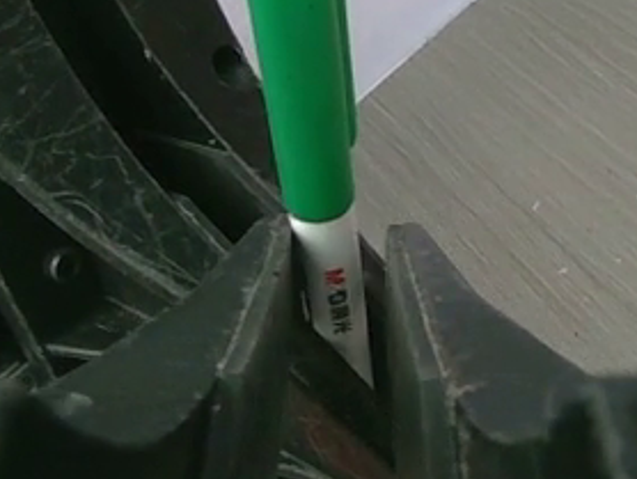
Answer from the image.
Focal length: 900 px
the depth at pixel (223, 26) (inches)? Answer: around 6.7 inches
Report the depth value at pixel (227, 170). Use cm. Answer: around 16.5 centimetres
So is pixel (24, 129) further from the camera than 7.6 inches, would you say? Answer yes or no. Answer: no
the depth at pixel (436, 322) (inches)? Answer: around 3.9 inches
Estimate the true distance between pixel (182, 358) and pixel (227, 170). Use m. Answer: around 0.079 metres
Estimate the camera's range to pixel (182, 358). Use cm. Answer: around 8.9 centimetres
